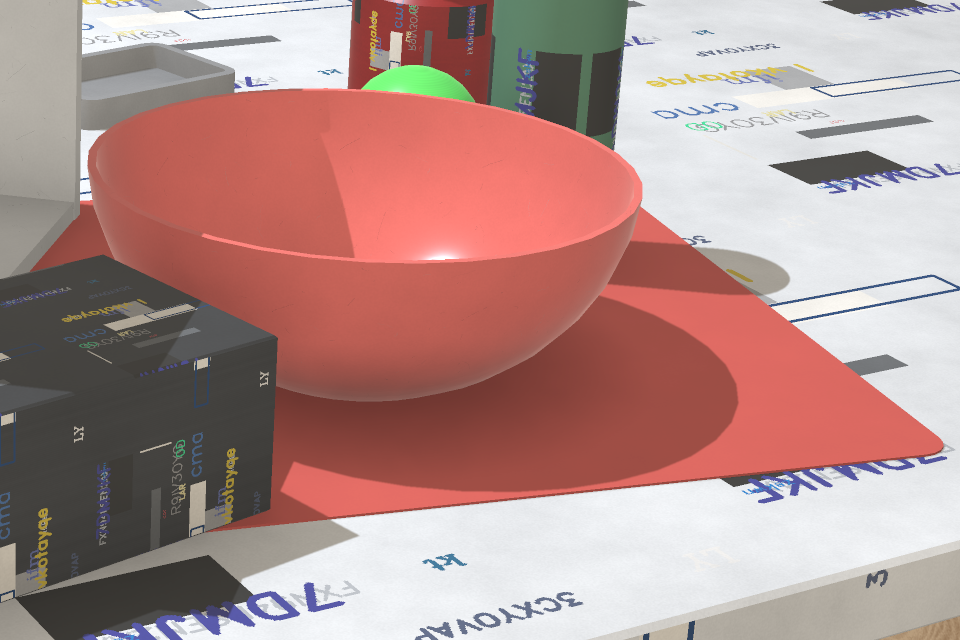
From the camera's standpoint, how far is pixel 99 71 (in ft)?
3.937

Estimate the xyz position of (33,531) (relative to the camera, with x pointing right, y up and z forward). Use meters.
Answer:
(-0.128, -0.061, 0.704)

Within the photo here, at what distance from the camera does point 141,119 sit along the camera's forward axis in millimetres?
908

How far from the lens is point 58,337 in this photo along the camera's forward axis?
736 millimetres

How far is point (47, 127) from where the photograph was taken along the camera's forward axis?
0.999 meters

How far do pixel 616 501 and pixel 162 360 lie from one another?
0.538 feet

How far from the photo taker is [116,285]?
0.780 m

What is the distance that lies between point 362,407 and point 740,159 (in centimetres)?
36.4

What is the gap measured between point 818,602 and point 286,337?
0.192 metres

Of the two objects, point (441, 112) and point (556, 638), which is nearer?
point (556, 638)

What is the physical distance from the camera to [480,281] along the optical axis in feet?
2.603

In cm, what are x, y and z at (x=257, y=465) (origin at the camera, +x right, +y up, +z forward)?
(-6.9, -4.5, 76.1)

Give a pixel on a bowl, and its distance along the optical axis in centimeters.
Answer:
[369, 207], 96.1 centimeters

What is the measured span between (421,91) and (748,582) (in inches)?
13.58

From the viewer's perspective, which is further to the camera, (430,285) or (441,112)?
(441,112)

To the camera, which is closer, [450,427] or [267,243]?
[450,427]

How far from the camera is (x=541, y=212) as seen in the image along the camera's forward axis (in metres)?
0.936

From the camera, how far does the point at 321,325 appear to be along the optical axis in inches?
31.30
